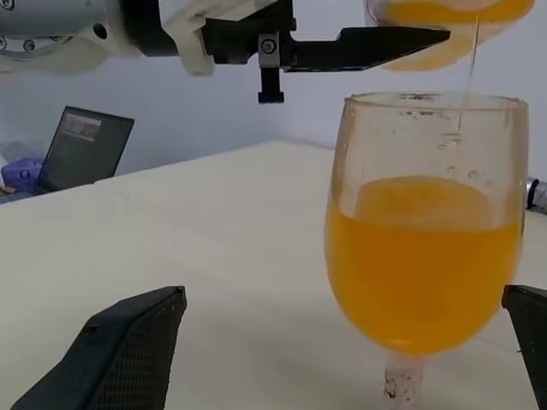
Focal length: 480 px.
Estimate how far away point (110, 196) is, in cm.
61.3
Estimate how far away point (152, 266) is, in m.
0.430
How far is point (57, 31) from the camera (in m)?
0.190
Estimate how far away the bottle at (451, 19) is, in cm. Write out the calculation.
Actual span ≈ 5.9 cm
Endpoints: (367, 19), (521, 19)
Span in pixels = 521 − 367 = 154 px
Distance from the camera = focal length × actual span ÷ span in pixels = 480 × 5.9 ÷ 154 = 18.4 cm
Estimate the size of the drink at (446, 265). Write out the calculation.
Actual span ≈ 6.7 cm
Endpoints: (328, 265), (515, 265)
Span in pixels = 515 − 328 = 187 px
